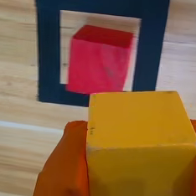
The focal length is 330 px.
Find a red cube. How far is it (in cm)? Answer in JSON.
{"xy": [99, 59], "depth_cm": 22.6}
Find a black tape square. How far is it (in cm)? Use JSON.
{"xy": [49, 41], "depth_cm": 26.7}
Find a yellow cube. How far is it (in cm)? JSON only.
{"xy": [140, 141], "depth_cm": 11.6}
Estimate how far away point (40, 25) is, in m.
0.262
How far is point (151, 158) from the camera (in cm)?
11.7
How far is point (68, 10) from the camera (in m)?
0.253
